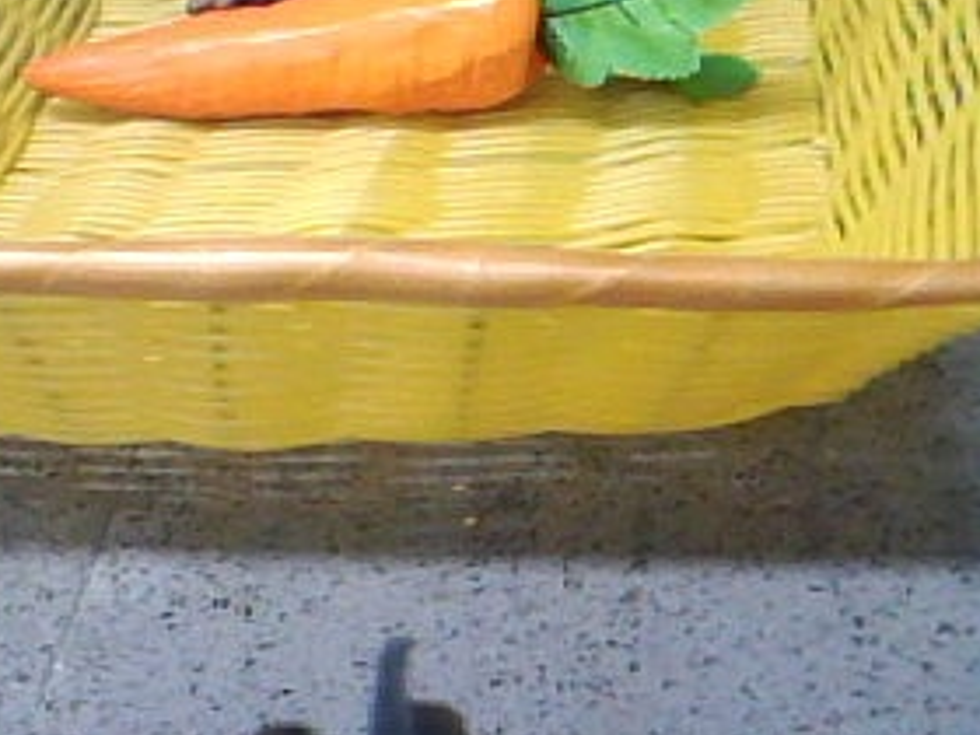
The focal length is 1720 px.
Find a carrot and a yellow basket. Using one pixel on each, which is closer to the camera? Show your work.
Carrot: at (435, 33), depth: about 44.1 cm
Yellow basket: at (194, 306), depth: about 29.4 cm
Comparison: 29.4 < 44.1
Closer: yellow basket
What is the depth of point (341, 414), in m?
0.33
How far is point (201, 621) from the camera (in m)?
0.33
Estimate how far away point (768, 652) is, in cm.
31.5
